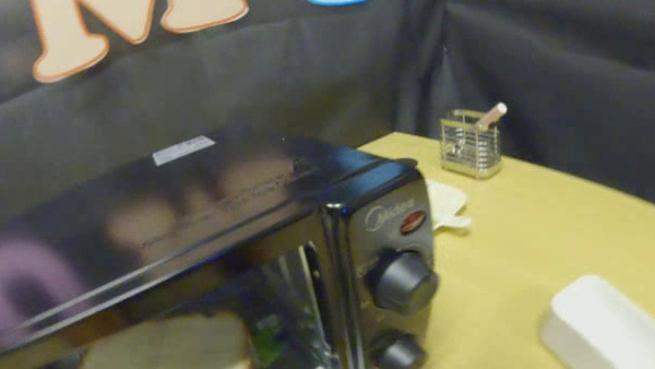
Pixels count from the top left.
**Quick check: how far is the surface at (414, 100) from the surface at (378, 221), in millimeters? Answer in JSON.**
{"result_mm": 768}

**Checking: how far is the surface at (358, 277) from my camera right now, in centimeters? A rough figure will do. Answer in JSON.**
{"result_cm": 16}

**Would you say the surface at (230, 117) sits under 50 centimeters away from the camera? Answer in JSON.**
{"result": false}

